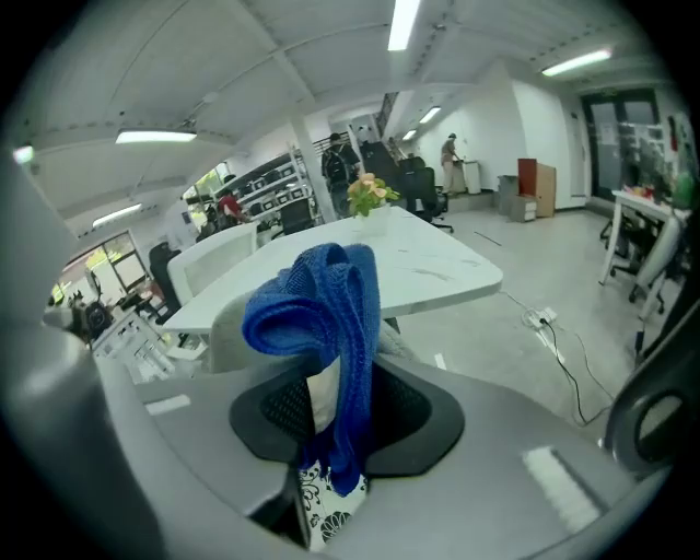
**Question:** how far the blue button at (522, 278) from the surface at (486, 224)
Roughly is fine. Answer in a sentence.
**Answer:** There isn't a blue button in this view.

**Question:** How far away from the viewer does the surface at (421, 189) sit? Roughly is fine. Answer in a sentence.
**Answer:** The range from the camera to the surface at (421, 189) is 1.8 m.

**Question:** Find the depth of the surface at (406, 331). Roughly is fine. Answer in a sentence.
**Answer:** The distance between the lens and the surface at (406, 331) is 1.1 m.

